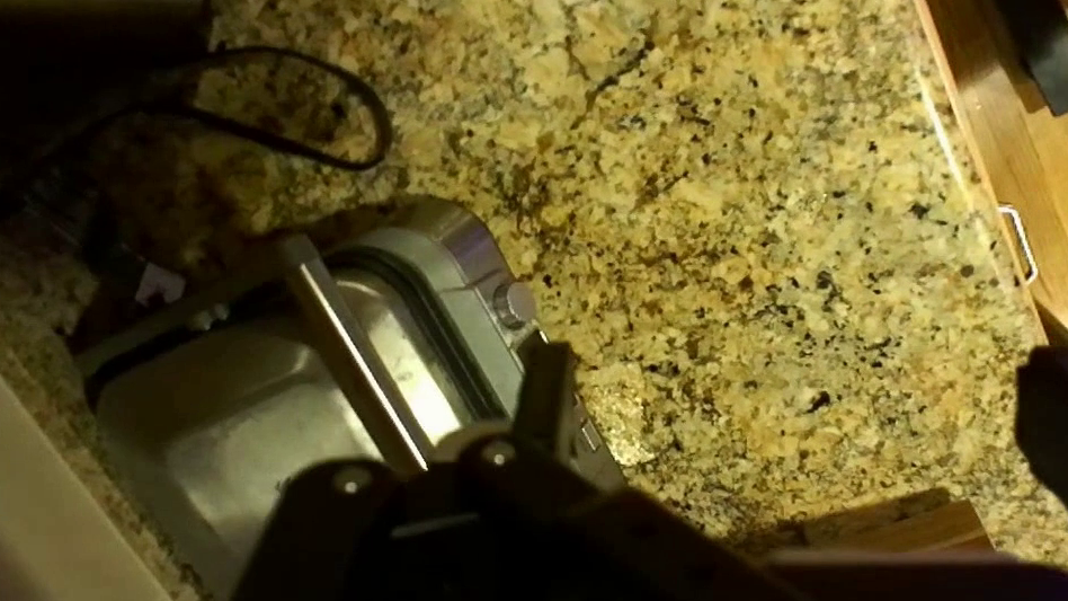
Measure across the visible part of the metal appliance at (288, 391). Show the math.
Actual span ≈ 28.8 cm
Edges: (131, 488), (504, 261)
Span in the image = √((504 − 131)² + (488 − 261)²) = 437 px
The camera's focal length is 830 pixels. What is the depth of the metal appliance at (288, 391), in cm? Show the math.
Depth = focal length × actual span / span in the image = 830 × 28.8 / 437 = 54.7 cm
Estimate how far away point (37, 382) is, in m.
0.585
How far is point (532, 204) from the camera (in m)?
0.605
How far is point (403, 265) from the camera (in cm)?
54.0
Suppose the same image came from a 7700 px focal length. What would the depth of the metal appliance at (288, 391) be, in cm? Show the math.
Depth = focal length × actual span / span in the image = 7700 × 28.8 / 437 = 507.5 cm
